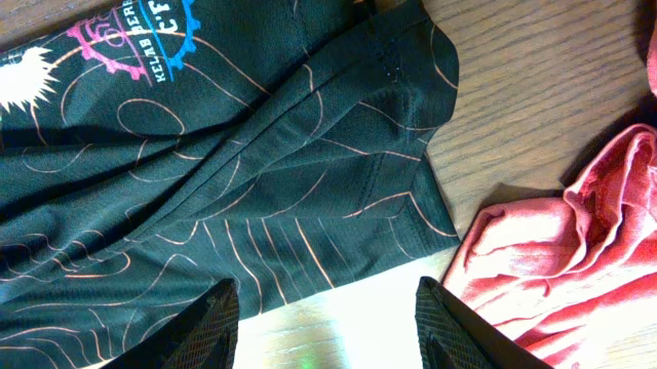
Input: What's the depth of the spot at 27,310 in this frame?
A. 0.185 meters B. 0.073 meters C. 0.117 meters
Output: A.
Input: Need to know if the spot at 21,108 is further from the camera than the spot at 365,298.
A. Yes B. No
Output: B.
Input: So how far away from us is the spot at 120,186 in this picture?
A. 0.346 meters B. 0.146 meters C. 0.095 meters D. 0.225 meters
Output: B.
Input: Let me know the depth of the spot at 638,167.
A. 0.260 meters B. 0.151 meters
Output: B.
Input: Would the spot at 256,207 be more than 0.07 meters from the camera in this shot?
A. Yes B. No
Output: A.
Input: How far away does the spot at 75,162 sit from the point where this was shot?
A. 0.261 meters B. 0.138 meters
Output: B.
